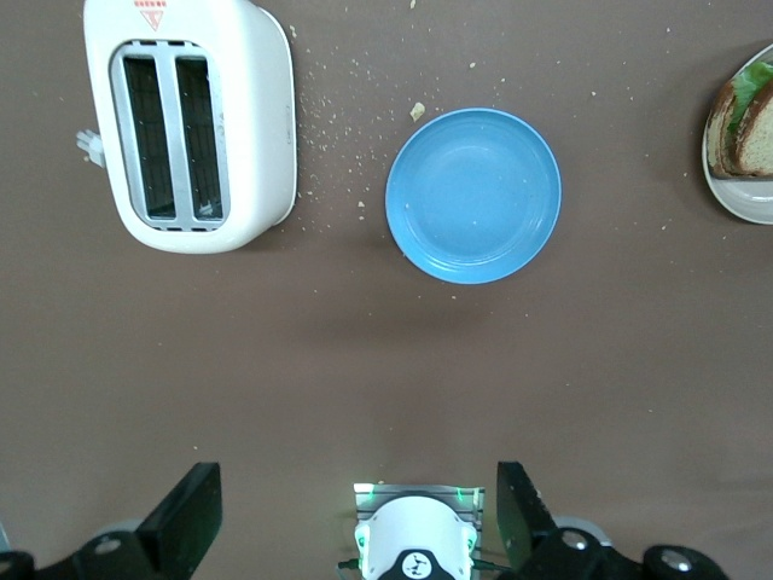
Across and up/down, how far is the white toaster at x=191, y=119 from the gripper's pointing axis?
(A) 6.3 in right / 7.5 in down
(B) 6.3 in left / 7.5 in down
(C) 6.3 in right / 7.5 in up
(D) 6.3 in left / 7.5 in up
(D) 6.3 in left / 7.5 in up
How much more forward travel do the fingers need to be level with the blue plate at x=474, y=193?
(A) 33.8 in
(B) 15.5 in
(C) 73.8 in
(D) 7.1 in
(B) 15.5 in
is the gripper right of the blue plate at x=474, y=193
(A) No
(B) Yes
(A) No
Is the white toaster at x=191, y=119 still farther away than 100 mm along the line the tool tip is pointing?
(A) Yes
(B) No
(A) Yes
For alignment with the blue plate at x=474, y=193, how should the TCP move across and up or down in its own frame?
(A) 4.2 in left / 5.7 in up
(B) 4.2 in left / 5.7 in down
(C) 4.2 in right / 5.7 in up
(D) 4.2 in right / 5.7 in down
(C) 4.2 in right / 5.7 in up
